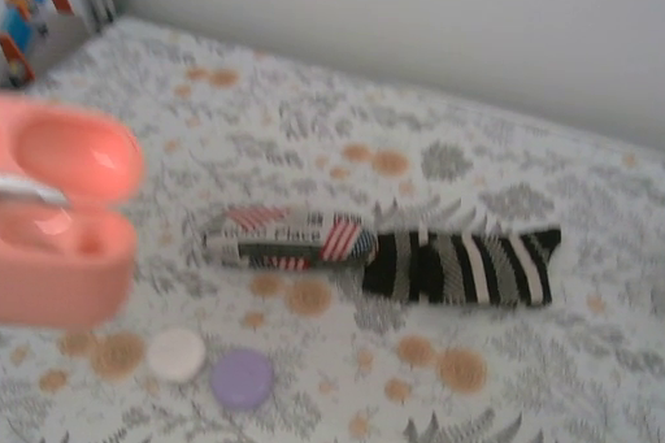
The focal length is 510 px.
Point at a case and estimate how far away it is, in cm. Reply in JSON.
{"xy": [20, 263], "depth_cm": 11.1}
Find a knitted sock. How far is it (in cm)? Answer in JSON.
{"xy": [452, 269], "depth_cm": 45.8}
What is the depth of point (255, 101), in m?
0.634
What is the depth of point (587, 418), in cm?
39.3
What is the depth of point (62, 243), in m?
0.117
